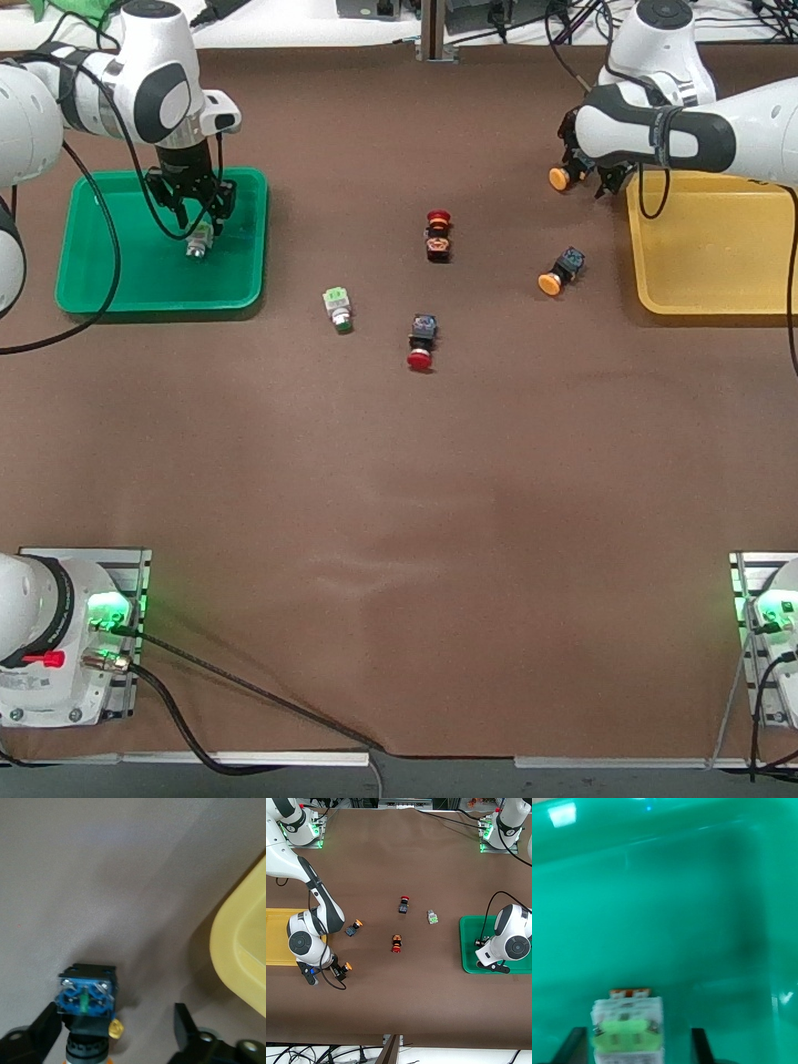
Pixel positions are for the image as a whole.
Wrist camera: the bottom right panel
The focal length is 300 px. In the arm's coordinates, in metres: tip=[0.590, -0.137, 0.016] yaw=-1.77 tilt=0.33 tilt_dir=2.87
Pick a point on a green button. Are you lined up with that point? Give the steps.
Green button: pixel (627, 1035)
Where the gripper would land: (638, 1042)
Gap right in the image ≈ -0.004 m
Gap up in the image ≈ 0.011 m
Image right, in the arm's axes = (cos(yaw), sin(yaw)) = (cos(-1.77), sin(-1.77)) = (-0.198, -0.980)
Image up, in the arm's axes = (-sin(yaw), cos(yaw)) = (0.980, -0.198)
Move = gap right × image right + gap up × image up = -0.004 × (-0.198, -0.980) + 0.011 × (0.980, -0.198) = (0.012, 0.002) m
Target = tip + move = (0.590, -0.137) + (0.012, 0.002) = (0.602, -0.135) m
Length of the move = √(0.012² + 0.002²) = 0.012 m
Lined up (within 0.02 m)? 0.012 < 0.02, so yes
